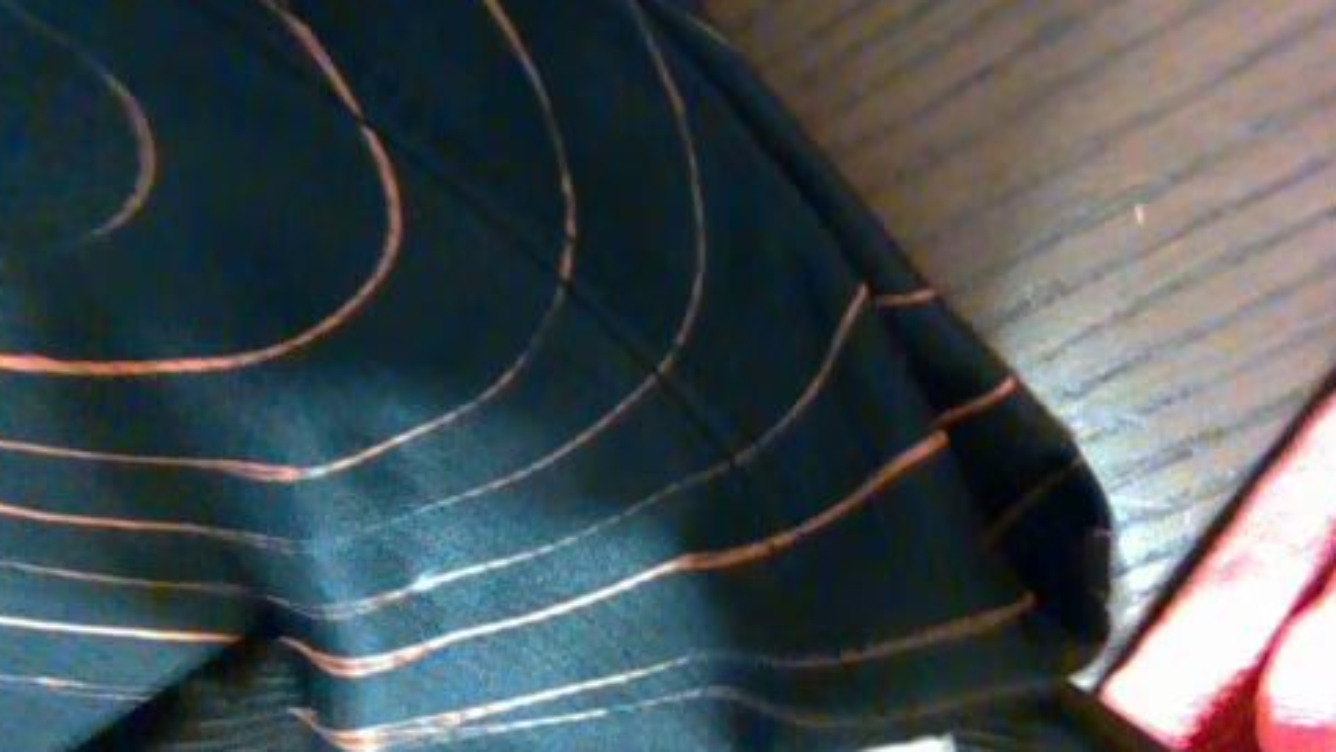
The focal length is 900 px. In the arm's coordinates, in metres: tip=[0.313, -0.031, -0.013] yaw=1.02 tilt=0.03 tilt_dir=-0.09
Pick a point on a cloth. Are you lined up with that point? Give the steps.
Cloth: pixel (353, 353)
Spot straight below the gripper: (609, 687)
Error right in the picture ≈ -0.022 m
Error up in the picture ≈ 0.039 m
Picture right, in the arm's axes = (cos(yaw), sin(yaw)) = (cos(1.02), sin(1.02)) = (0.523, 0.852)
Picture up, in the arm's axes = (-sin(yaw), cos(yaw)) = (-0.852, 0.523)
Move = error right × picture right + error up × picture up = -0.022 × (0.523, 0.852) + 0.039 × (-0.852, 0.523) = (-0.045, 0.002) m
Target = tip + move = (0.313, -0.031) + (-0.045, 0.002) = (0.268, -0.029) m
Length of the move = √((-0.045)² + 0.002²) = 0.045 m
Lined up (within 0.02 m)? 0.045 ≥ 0.02, so no
